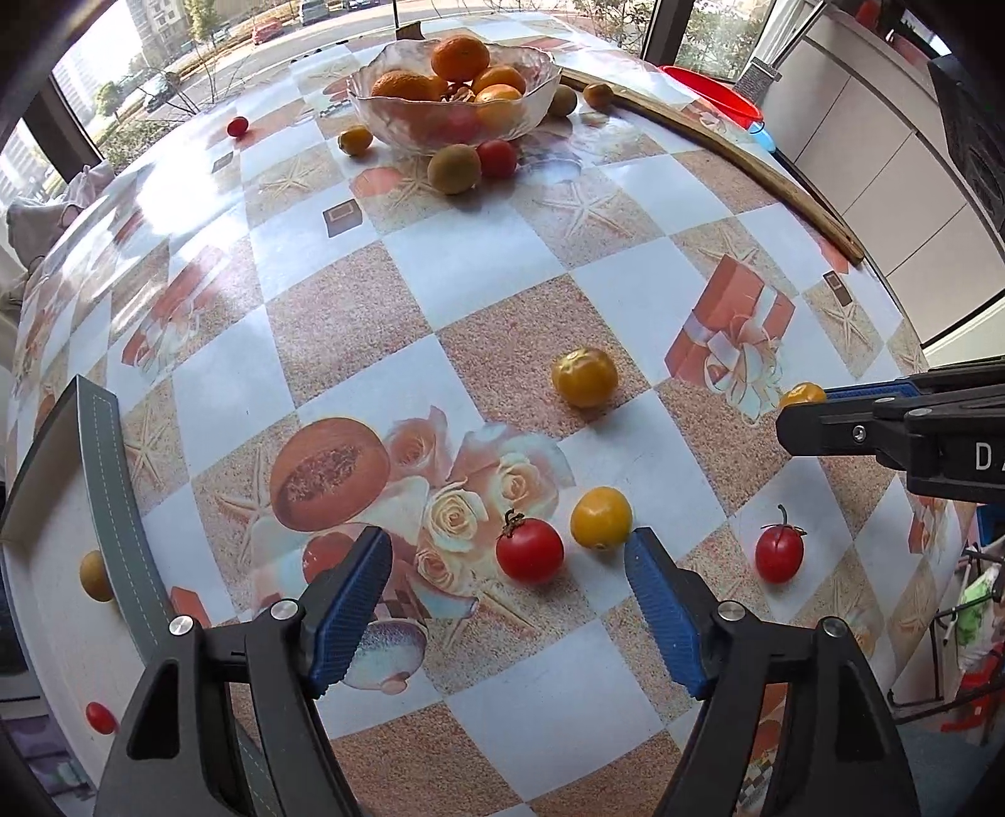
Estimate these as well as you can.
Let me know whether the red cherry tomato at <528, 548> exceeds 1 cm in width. Yes
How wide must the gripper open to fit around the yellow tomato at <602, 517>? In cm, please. 2.1 cm
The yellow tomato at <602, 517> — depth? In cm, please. 12.3 cm
